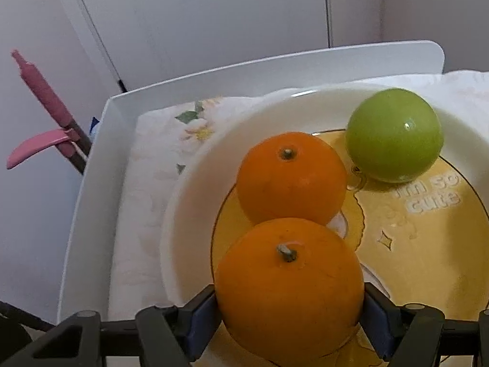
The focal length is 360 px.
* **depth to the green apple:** 18.0 centimeters
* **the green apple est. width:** 5.3 centimeters
